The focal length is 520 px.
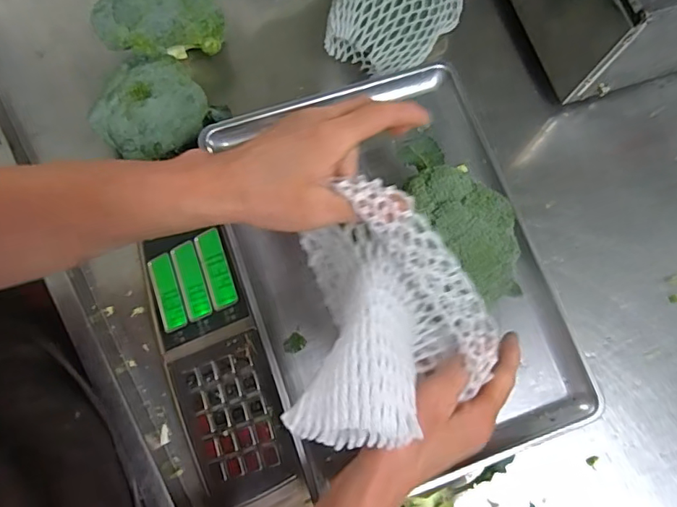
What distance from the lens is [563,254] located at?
0.58 metres

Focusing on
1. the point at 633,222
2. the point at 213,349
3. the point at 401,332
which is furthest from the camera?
the point at 633,222

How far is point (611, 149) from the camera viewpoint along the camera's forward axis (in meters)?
0.61

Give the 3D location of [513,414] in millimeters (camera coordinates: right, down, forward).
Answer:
(142, 130, 423)

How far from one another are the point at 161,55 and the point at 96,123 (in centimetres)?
9.4

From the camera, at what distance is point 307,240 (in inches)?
14.58

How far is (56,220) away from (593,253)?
0.52m

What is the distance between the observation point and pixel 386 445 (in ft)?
0.84

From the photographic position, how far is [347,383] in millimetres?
268

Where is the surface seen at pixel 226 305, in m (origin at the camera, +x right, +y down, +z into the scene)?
(-0.101, 0.047, 0.471)

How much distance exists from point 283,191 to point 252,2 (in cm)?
45.8

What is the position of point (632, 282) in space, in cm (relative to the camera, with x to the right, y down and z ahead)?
(32.2, 3.2, 57.2)

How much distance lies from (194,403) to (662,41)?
577mm

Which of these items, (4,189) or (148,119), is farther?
(148,119)

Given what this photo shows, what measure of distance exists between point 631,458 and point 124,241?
1.702 ft

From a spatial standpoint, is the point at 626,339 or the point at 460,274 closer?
the point at 460,274

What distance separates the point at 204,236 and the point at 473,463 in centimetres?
30.1

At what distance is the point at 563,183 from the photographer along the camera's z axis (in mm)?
597

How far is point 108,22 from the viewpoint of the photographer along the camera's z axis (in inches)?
20.48

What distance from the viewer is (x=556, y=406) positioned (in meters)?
0.42

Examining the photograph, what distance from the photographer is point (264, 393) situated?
1.447ft

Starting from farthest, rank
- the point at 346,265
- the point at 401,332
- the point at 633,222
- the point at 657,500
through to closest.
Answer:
the point at 633,222
the point at 657,500
the point at 346,265
the point at 401,332

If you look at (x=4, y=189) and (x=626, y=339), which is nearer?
(x=4, y=189)
